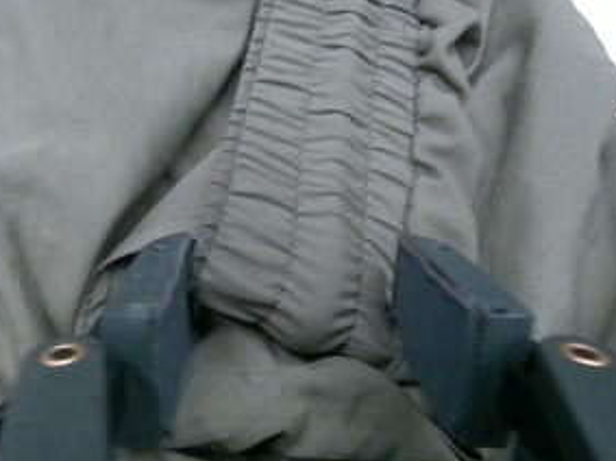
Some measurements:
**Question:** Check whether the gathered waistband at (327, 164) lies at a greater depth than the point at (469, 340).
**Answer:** Yes.

